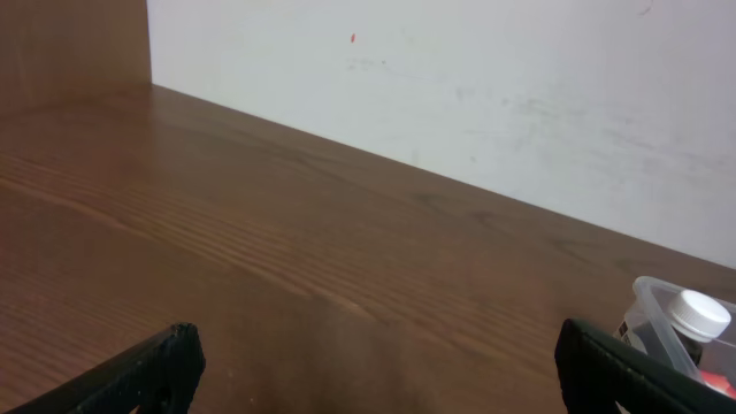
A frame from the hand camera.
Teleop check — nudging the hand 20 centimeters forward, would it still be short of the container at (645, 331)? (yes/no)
No.
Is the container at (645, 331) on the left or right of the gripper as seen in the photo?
Going by the photo, right.
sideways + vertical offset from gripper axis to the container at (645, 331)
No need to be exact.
You'd move 0.20 meters right and 0.13 meters down.
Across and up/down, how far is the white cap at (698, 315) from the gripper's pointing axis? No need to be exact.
It's 0.22 meters right and 0.10 meters down.
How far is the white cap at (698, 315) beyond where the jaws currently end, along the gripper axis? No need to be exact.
Close to 0.12 meters.
